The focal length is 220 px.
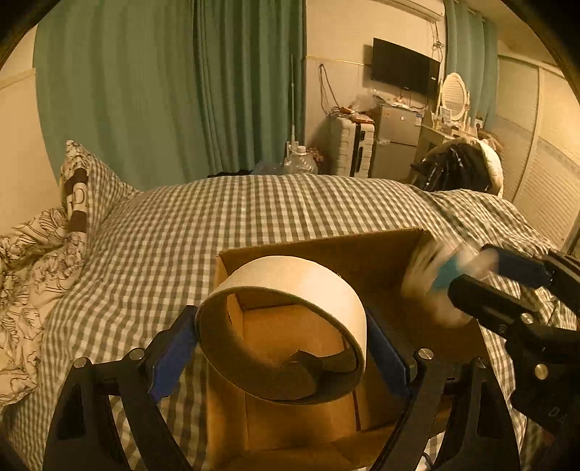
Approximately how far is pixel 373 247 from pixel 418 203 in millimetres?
324

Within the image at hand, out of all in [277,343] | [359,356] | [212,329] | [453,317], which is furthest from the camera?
[277,343]

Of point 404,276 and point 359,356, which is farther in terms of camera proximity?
point 404,276

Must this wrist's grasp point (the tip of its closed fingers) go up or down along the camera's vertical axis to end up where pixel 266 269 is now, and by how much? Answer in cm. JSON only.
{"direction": "up", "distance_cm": 2.6}

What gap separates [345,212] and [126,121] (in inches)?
39.61

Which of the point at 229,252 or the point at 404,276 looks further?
the point at 404,276

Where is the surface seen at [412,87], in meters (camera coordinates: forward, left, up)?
(1.368, -1.195, 1.465)

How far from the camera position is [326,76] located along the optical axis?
4.761 feet

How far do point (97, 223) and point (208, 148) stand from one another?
1749 millimetres

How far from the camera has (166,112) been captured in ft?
3.411

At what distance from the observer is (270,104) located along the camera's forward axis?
169.0cm

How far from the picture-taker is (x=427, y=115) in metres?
1.461

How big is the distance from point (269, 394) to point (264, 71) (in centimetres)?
207.9

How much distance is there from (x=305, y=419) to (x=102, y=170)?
58.2 cm

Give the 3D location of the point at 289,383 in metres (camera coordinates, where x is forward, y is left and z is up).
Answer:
(0.118, -0.005, -0.082)

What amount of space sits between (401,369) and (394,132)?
72.76 inches

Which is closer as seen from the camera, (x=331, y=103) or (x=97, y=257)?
(x=97, y=257)

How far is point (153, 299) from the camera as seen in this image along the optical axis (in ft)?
0.878

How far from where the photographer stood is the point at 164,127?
103.8cm

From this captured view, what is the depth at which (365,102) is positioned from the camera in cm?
150.4

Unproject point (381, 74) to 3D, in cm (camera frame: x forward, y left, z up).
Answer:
(134.7, -86.8, 149.6)

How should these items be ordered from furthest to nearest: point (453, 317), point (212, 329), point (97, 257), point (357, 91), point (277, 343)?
point (357, 91)
point (97, 257)
point (277, 343)
point (453, 317)
point (212, 329)

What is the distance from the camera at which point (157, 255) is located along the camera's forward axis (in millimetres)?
328

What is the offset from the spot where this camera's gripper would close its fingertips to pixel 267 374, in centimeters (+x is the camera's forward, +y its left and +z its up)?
(-0.6, 0.8, -4.5)

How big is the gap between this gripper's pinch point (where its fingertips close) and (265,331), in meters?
0.133

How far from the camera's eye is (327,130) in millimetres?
1764

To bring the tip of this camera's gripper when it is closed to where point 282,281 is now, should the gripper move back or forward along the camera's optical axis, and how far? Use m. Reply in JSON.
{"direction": "back", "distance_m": 0.050}
